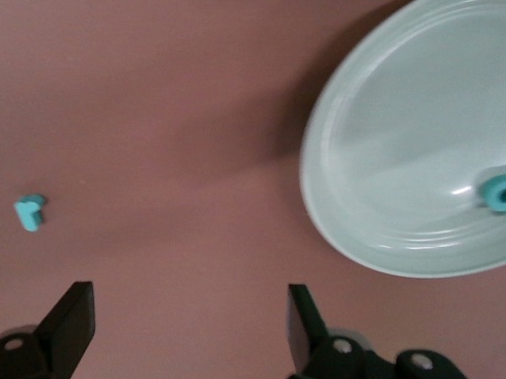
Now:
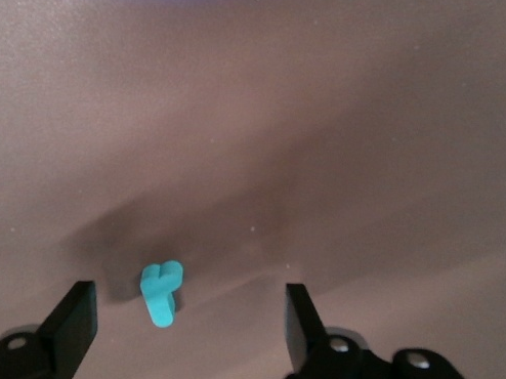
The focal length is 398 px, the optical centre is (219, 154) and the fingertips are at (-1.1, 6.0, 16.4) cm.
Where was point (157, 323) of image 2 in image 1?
[27, 228]
